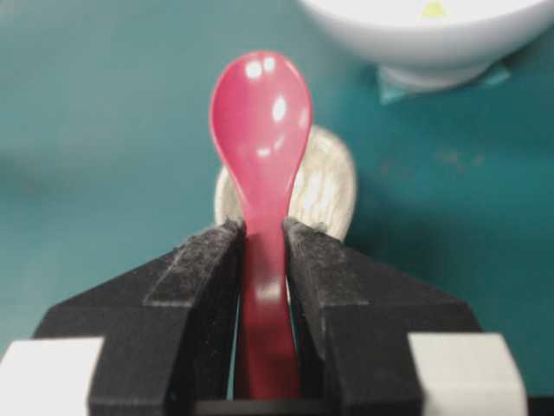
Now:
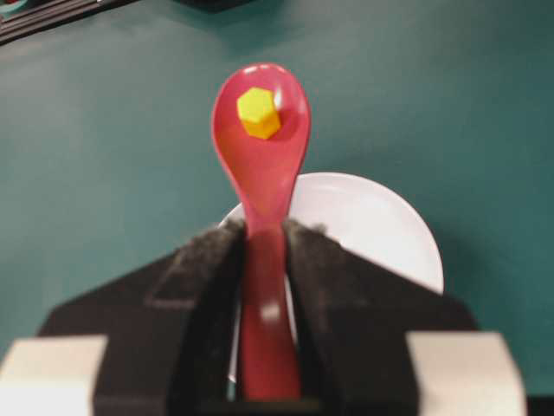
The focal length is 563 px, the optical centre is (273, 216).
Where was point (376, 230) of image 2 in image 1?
out of view
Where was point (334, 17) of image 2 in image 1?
out of view
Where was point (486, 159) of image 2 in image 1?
out of view
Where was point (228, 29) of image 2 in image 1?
out of view
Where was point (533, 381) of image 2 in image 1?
out of view
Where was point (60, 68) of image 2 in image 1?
out of view
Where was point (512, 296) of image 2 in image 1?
out of view
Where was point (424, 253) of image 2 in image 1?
out of view
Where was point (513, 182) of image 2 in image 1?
out of view
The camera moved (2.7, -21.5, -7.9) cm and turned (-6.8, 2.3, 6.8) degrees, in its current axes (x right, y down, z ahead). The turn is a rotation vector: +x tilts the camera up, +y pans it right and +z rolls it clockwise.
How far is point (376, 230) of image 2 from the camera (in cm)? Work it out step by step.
Match in image 1: out of view, so can't triangulate
Depth by eye: about 38.6 cm
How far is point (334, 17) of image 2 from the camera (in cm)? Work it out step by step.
Match in image 1: out of view, so can't triangulate
Depth by eye: about 54.3 cm
